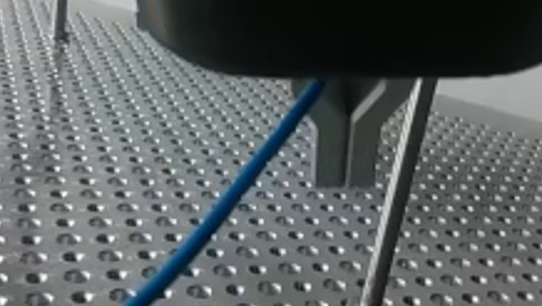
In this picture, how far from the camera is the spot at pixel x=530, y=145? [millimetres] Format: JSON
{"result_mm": 547}
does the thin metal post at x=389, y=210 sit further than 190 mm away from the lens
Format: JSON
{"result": true}
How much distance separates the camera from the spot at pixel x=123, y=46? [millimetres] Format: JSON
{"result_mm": 618}
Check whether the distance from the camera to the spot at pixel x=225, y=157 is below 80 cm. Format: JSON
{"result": true}
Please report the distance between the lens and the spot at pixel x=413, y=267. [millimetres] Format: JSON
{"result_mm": 335}
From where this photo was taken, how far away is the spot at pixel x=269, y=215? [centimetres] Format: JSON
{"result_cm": 36}
